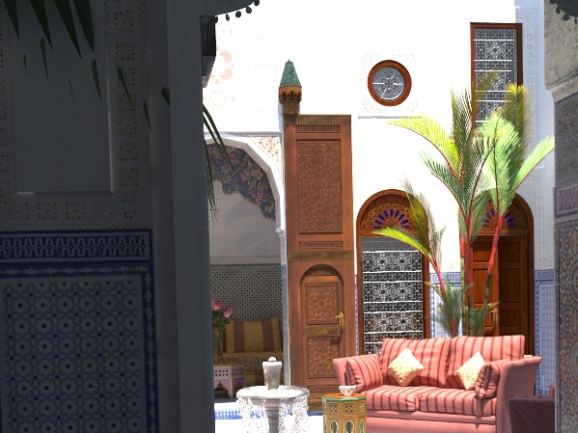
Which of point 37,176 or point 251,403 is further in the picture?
point 251,403

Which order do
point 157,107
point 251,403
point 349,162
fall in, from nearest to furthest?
point 157,107
point 251,403
point 349,162

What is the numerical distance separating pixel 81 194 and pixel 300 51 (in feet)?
17.0

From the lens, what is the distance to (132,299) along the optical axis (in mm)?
2368

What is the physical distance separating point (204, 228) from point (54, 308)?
530mm

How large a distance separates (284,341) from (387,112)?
2.14 meters

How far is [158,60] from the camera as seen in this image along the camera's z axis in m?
2.47

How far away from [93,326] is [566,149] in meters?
1.47

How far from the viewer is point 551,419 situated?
3454mm

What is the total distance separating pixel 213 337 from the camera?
7.90m

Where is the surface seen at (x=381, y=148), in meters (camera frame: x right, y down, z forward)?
(0.78, -0.56, 7.41)

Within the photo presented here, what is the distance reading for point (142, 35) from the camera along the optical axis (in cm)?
245

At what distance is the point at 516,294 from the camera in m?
7.58

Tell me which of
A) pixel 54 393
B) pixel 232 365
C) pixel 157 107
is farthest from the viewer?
pixel 232 365

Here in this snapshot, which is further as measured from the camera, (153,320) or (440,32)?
(440,32)

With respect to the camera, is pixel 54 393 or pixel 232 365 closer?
pixel 54 393

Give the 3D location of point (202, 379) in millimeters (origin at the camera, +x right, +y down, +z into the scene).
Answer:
(-219, 410, 2097)

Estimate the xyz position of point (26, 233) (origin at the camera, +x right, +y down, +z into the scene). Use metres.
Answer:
(-0.73, 0.05, 2.33)

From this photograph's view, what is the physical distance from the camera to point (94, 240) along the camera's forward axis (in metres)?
2.37

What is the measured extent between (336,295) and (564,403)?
466 centimetres

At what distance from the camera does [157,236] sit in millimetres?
2412

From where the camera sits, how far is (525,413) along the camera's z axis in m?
3.51

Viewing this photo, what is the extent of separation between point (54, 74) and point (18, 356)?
782 millimetres
